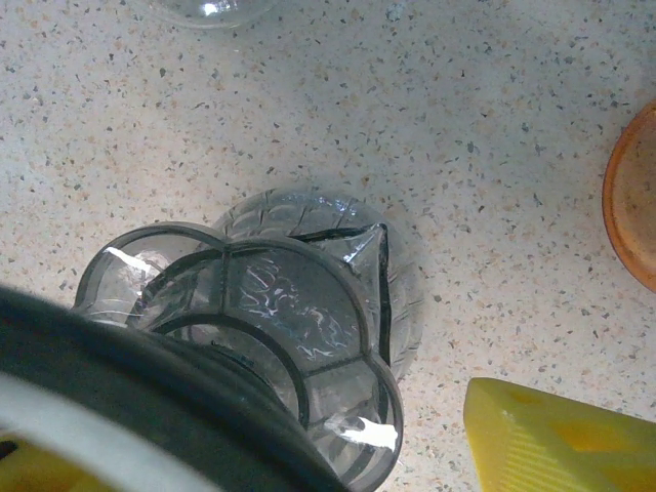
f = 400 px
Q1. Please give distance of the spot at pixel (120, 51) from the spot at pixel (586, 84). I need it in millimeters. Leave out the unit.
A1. 226

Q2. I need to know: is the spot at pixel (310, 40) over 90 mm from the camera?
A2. yes

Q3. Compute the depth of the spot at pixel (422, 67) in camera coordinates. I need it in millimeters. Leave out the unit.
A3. 188

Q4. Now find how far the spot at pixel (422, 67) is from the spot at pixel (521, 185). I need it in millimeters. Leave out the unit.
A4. 73

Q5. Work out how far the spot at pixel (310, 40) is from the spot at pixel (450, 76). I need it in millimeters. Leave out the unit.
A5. 69

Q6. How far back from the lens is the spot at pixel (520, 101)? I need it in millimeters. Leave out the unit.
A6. 186

